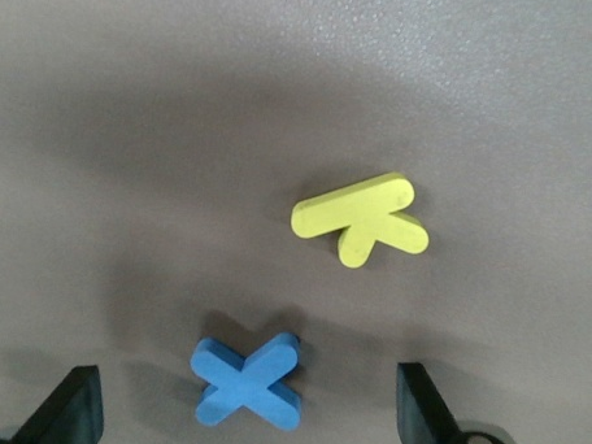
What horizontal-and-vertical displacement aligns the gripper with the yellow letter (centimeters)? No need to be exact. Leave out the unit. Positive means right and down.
(3, -6)
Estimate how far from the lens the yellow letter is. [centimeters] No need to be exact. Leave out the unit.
13
